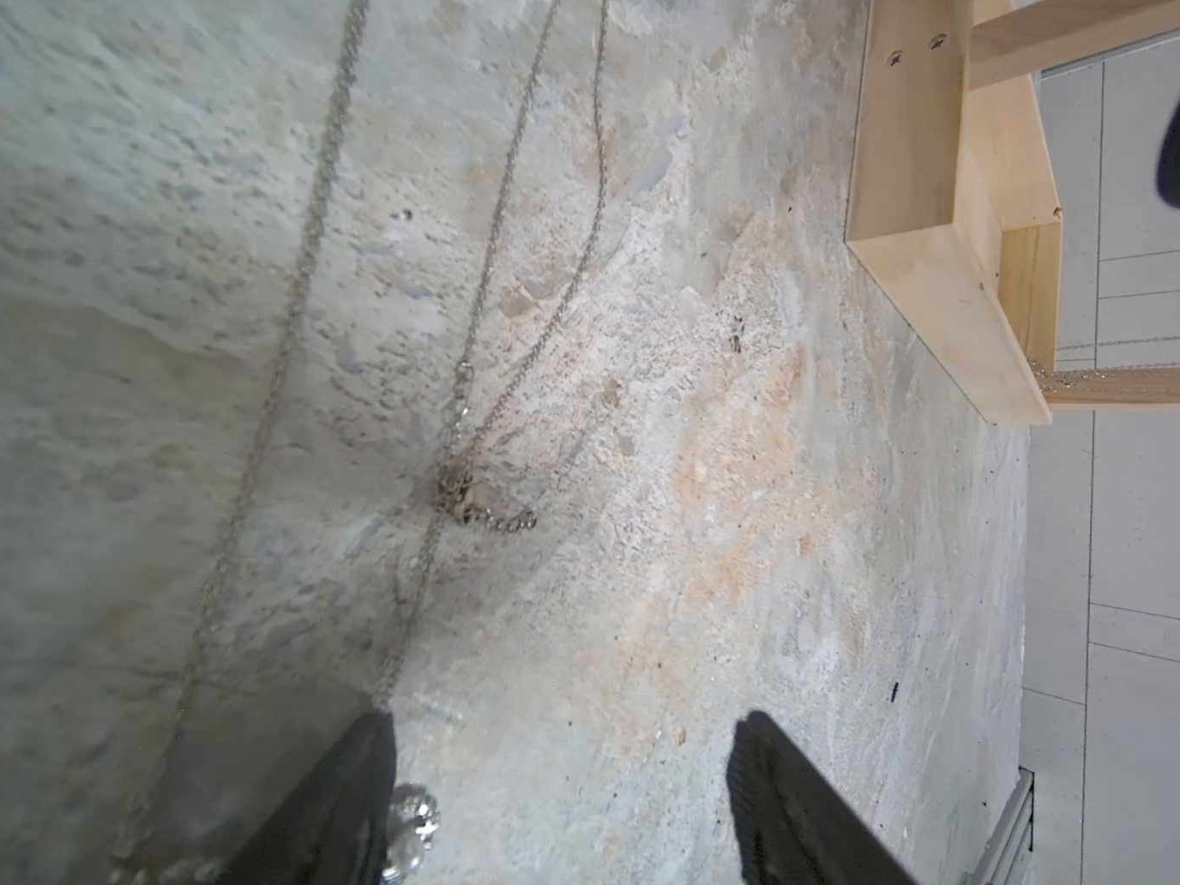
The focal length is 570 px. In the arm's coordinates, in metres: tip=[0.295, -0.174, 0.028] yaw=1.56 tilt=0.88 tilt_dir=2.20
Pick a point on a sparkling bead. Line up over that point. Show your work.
Sparkling bead: at (406, 842)
Going straight down, the gripper lands at: (478, 685)
Gap right in the picture ~ -0.015 m
Gap up in the picture ~ -0.021 m
Picture right, in the arm's axes = (cos(yaw), sin(yaw)) = (cos(1.56), sin(1.56)) = (0.011, 1.000)
Picture up, in the arm's axes = (-sin(yaw), cos(yaw)) = (-1.000, 0.011)
Move = gap right * picture right + gap up * picture up = -0.015 * (0.011, 1.000) + (-0.021) * (-1.000, 0.011) = (0.021, -0.015) m
Goal = tip + move = (0.295, -0.174) + (0.021, -0.015) = (0.316, -0.189) m
Length of the move = sqrt(0.021**2 + (-0.015)**2) = 0.026 m
Lined up already (within 0.02 m)? 0.026 >= 0.02, so no
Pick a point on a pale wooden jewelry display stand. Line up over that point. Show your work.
Pale wooden jewelry display stand: at (938, 221)
Going straight down, the gripper lands at: (478, 685)
Gap right in the picture ~ 0.189 m
Gap up in the picture ~ 0.117 m
Picture right, in the arm's axes = (cos(yaw), sin(yaw)) = (cos(1.56), sin(1.56)) = (0.011, 1.000)
Picture up, in the arm's axes = (-sin(yaw), cos(yaw)) = (-1.000, 0.011)
Move = gap right * picture right + gap up * picture up = 0.189 * (0.011, 1.000) + 0.117 * (-1.000, 0.011) = (-0.115, 0.190) m
Goal = tip + move = (0.295, -0.174) + (-0.115, 0.190) = (0.180, 0.016) m
Length of the move = sqrt((-0.115)**2 + 0.190**2) = 0.222 m
Lined up already (within 0.02 m)? 0.222 >= 0.02, so no
